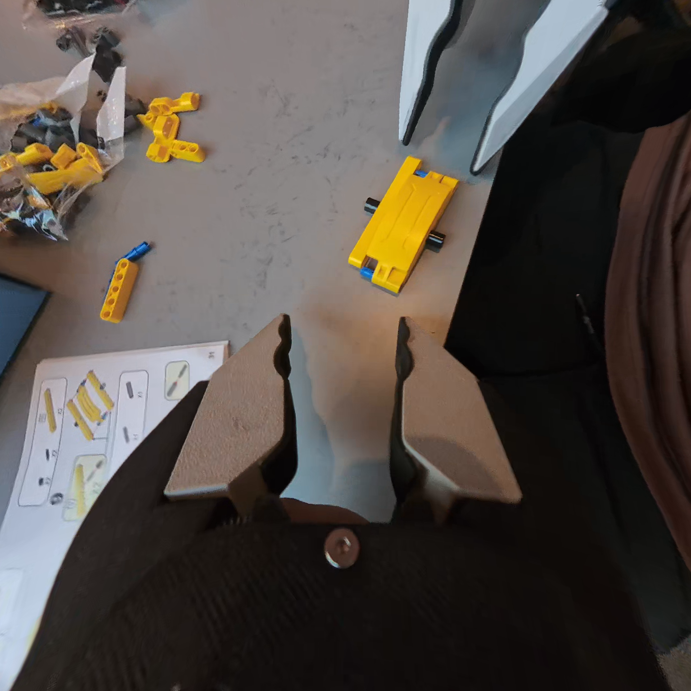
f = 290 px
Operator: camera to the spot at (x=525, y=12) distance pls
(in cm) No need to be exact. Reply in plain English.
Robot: In camera coordinates, the spot at (x=525, y=12) has a depth of 18cm.
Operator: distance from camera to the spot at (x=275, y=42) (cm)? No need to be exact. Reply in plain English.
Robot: The spot at (x=275, y=42) is at a depth of 20cm.
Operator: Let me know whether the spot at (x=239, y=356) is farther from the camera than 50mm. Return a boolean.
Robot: True
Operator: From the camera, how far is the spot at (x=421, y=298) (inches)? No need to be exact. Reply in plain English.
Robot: The spot at (x=421, y=298) has a depth from the camera of 6in.
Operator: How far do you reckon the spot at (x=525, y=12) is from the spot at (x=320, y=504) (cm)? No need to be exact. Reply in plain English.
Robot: As the crow flies, the spot at (x=525, y=12) to the spot at (x=320, y=504) is 31cm.
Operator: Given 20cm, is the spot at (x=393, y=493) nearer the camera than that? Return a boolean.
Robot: True
